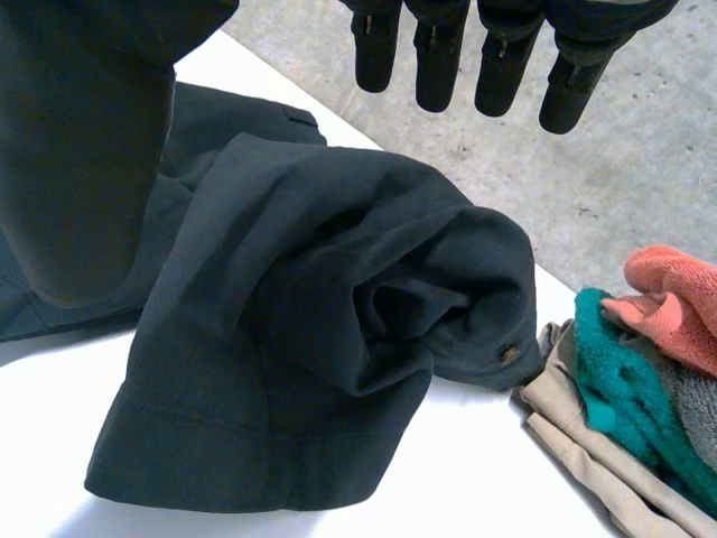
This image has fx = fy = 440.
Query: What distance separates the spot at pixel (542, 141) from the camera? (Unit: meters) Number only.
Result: 0.648
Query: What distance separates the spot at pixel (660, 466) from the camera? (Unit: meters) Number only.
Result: 0.310
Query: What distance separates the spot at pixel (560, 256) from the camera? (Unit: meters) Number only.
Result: 0.699
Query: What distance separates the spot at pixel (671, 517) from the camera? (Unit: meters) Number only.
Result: 0.289
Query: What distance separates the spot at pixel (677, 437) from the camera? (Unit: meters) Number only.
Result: 0.293
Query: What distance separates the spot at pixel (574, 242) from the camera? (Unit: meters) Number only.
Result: 0.683
